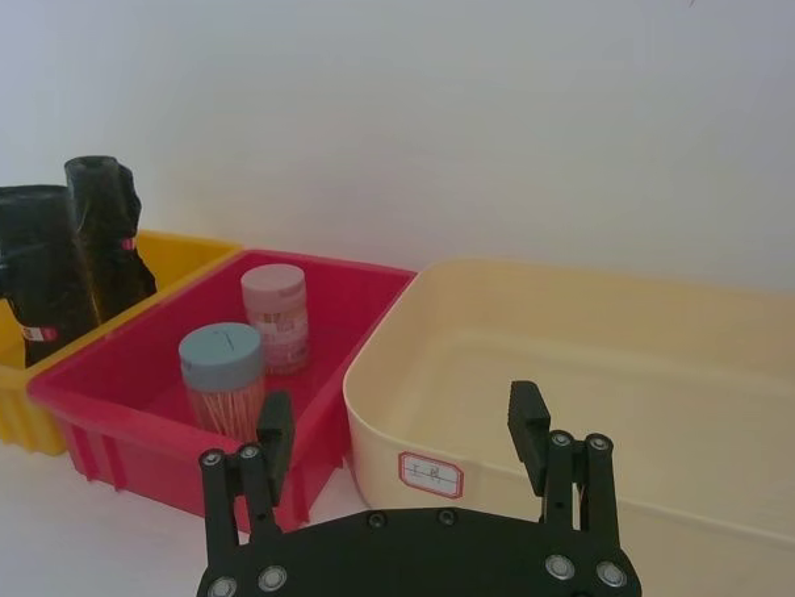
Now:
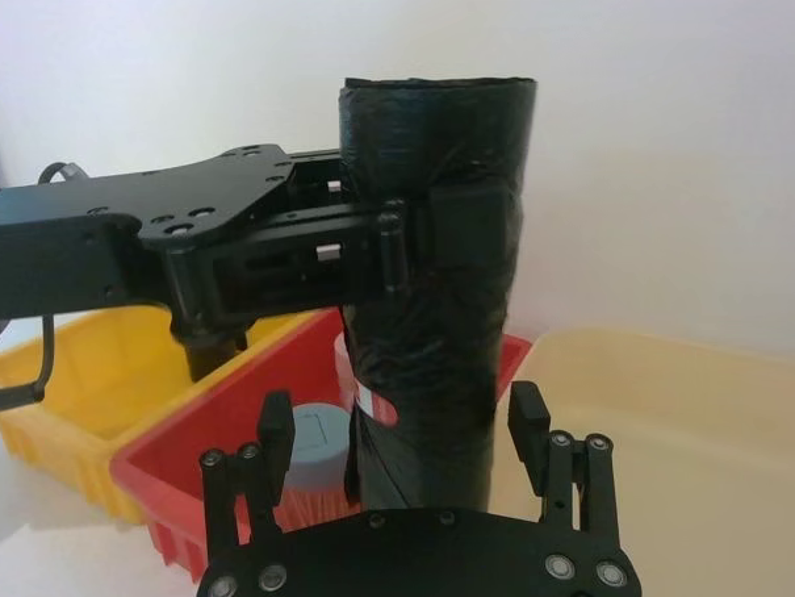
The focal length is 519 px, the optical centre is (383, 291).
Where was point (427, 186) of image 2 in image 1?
moved
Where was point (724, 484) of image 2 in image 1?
[580, 377]
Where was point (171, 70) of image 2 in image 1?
[62, 33]
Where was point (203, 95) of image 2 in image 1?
[98, 59]
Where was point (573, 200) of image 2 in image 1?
[451, 148]
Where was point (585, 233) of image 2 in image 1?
[463, 177]
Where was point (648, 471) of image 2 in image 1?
[521, 373]
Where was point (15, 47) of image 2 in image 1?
out of view
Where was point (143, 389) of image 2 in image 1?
hidden
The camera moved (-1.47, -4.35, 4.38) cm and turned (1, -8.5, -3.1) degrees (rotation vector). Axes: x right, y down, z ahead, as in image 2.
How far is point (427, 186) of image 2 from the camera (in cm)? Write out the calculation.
In image 1: it moved, so can't triangulate
Estimated depth ~ 13.1 cm
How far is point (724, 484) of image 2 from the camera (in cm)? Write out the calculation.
In image 1: (580, 377)
Lens distortion: small
Corrected for the turn = (580, 377) rotated by (-1, 8.5, 3.1) degrees = (669, 406)
Parallax in y = 406 - 484 = -78 px
Pixels from centre = 406 - 291 = 115 px
Depth = (focal length * move down - pixels from centre * move ahead) / parallax = (519 * (-4.35) - 115 * 4.38) / (-78) = (-2257.65 - 503.7) / (-78) = -2761.35 / (-78) = 35.4 cm
